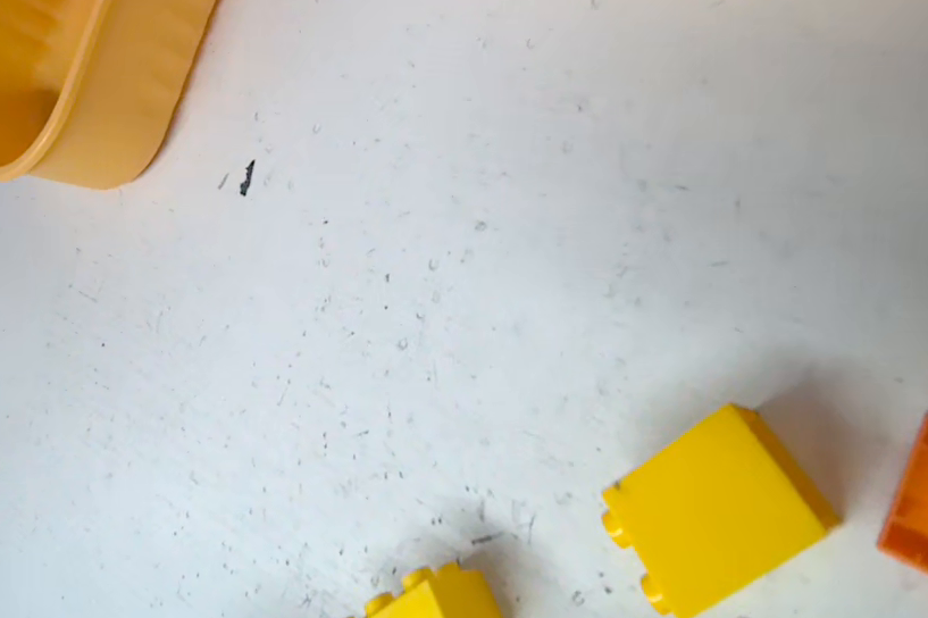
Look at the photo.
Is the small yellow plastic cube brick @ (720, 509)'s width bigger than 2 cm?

Yes.

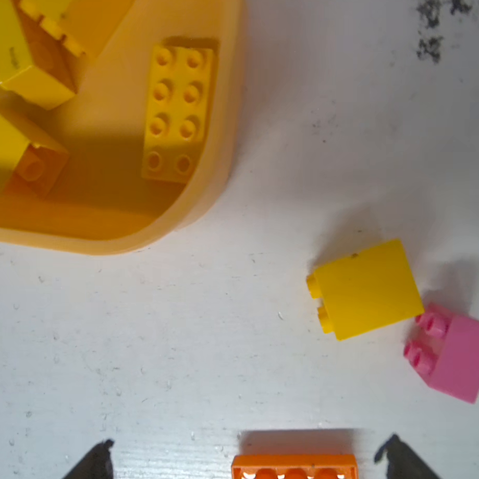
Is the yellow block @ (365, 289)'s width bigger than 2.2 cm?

Yes.

